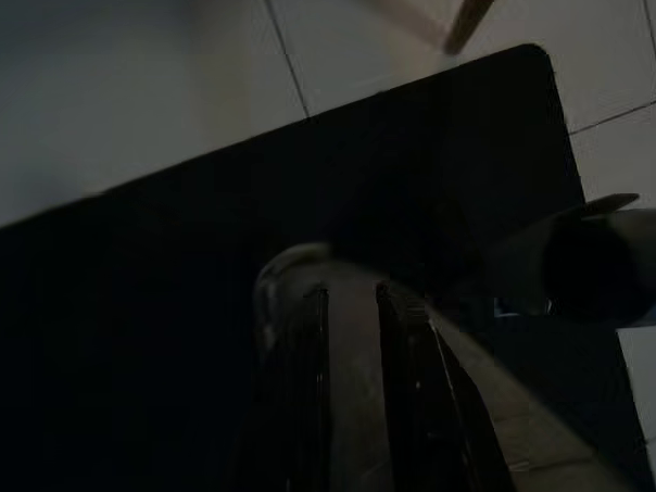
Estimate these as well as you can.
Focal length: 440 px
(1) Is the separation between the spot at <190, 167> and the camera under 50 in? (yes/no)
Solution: yes
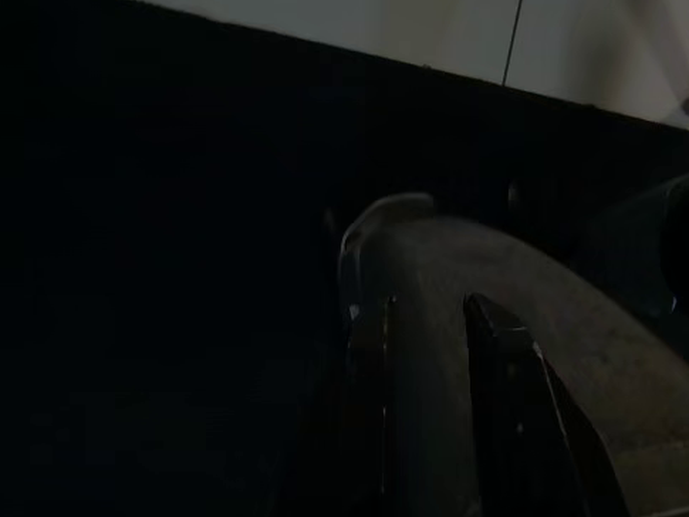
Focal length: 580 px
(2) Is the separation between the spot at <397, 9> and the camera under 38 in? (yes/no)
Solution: yes
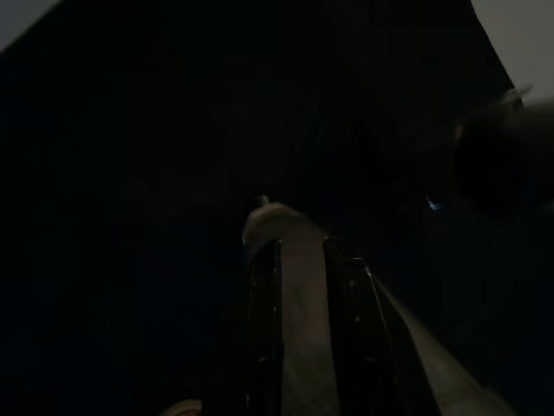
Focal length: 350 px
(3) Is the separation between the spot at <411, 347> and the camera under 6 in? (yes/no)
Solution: yes
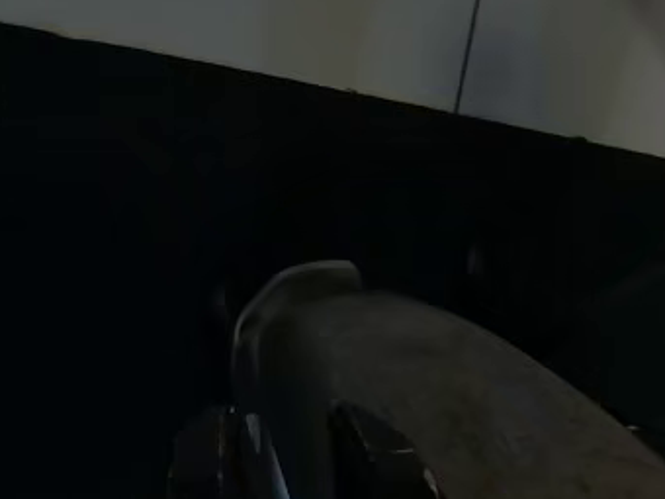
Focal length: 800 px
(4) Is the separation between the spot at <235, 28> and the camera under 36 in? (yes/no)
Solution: yes
